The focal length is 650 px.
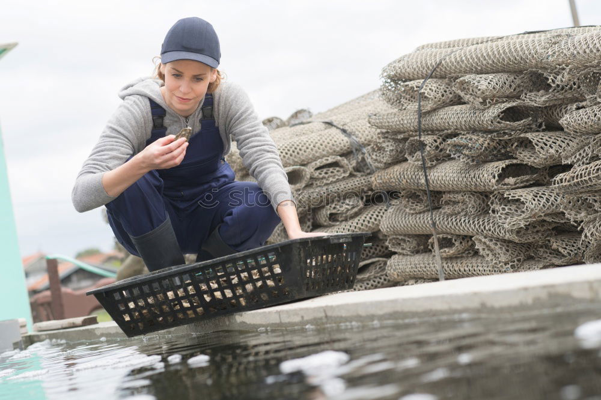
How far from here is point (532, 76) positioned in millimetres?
2906

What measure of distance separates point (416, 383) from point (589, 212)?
1793mm

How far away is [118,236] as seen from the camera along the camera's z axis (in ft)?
10.00

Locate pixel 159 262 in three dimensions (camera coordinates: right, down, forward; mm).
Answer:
(-619, 273, 2850)

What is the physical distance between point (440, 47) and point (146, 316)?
212 centimetres

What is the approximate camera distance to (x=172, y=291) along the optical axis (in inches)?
97.4

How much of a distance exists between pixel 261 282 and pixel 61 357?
104 cm

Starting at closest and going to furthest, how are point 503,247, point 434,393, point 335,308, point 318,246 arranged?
point 434,393, point 335,308, point 318,246, point 503,247

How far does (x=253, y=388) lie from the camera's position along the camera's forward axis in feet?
4.23

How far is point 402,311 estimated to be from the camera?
1.81 metres

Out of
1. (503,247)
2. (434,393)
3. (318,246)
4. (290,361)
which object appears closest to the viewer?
(434,393)

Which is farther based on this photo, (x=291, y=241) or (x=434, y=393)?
(x=291, y=241)

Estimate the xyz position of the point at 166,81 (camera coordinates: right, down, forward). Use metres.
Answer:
(-0.56, -0.49, 2.71)

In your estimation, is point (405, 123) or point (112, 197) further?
point (405, 123)

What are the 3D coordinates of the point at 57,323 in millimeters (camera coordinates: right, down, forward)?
(-1711, 869, 4562)

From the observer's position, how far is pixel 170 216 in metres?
3.06

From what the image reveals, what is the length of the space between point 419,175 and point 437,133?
0.75ft

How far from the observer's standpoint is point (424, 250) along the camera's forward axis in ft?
11.6

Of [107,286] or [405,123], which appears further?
[405,123]

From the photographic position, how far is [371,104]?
444 cm

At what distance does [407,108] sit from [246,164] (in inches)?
36.9

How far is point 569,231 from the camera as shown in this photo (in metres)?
2.88

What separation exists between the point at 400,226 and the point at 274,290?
1.20 meters
